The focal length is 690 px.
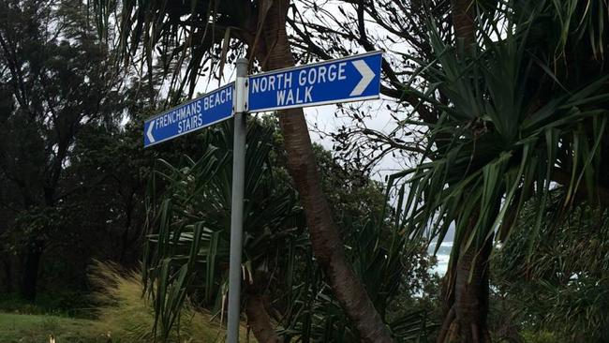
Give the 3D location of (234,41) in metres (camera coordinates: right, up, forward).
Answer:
(-0.73, 1.36, 7.23)

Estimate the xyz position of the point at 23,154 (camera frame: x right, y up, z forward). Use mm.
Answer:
(-9410, 581, 23094)

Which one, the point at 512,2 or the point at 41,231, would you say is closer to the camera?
the point at 512,2

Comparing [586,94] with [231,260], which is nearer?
[231,260]

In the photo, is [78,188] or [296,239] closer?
[296,239]

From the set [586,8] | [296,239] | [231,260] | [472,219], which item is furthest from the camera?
[296,239]

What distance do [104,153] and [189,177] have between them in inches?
585

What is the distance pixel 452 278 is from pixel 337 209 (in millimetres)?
7686

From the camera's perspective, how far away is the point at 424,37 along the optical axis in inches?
327

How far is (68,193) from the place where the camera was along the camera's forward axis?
23266mm

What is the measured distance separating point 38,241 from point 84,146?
3387 mm

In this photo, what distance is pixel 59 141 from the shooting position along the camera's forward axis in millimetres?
24375

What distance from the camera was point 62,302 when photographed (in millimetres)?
20891

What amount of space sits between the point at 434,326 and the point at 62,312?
13.4 metres

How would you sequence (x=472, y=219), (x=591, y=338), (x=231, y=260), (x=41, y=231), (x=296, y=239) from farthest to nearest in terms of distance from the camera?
(x=41, y=231) > (x=591, y=338) > (x=296, y=239) > (x=472, y=219) > (x=231, y=260)

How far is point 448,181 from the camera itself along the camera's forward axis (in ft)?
14.5

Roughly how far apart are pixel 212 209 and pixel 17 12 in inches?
821

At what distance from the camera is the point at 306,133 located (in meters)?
5.41

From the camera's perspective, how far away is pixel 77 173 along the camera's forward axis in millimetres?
23875

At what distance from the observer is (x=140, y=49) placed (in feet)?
20.4

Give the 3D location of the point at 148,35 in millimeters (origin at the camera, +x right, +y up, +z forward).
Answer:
(-1231, 1076, 5434)

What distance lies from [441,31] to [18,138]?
728 inches

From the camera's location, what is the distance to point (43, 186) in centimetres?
2389
